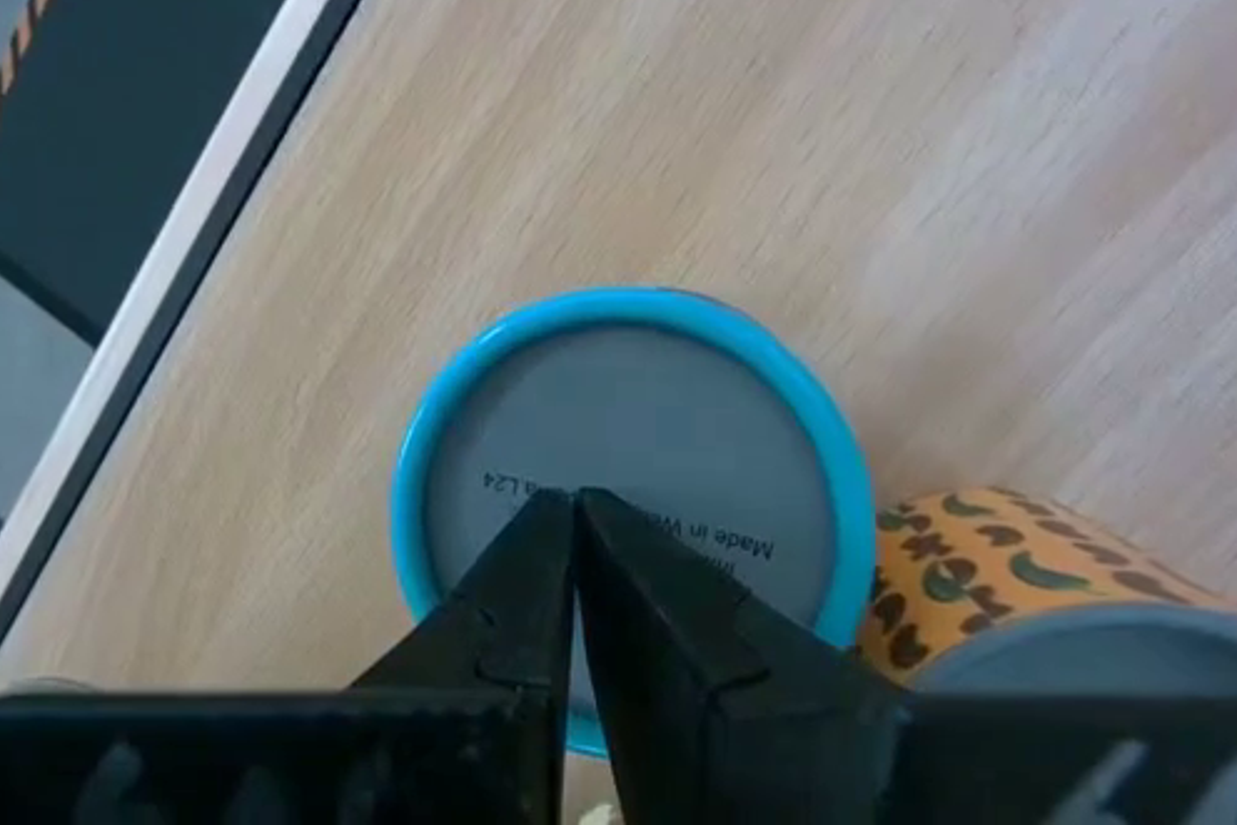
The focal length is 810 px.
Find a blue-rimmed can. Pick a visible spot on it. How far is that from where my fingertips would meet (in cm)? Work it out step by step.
Where the fingertips would meet: at (578, 525), depth ≈ 11.0 cm
Blue-rimmed can: at (627, 390), depth ≈ 9.7 cm
Ahead = object depth - fingertip depth = 9.7 - 11.0 = -1.3 cm
Right of the fingertips ≈ 0.5 cm
Down from the fingertips ≈ -1.8 cm
Total distance = √(ahead² + right² + down²) = √((-1.3)² + 0.5² + (-1.8)²) = 2.3 cm
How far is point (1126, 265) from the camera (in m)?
0.132
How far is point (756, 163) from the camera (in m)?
0.143
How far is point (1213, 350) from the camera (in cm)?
13.1
